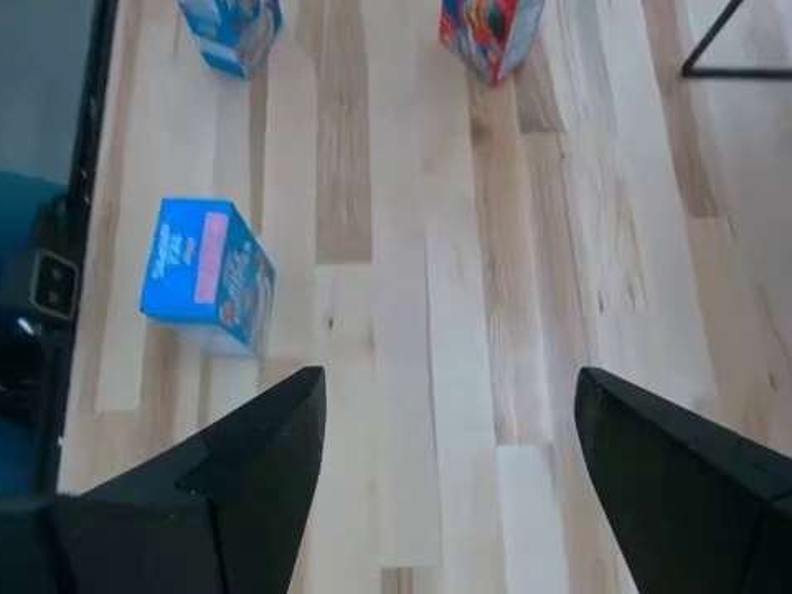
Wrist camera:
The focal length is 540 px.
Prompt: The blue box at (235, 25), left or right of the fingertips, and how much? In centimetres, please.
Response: Approximately 14.8 cm to the left.

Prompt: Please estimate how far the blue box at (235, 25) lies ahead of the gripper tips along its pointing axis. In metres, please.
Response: It's 0.380 m.

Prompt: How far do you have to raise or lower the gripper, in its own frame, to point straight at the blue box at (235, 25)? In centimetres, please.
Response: It's 11.3 cm up.

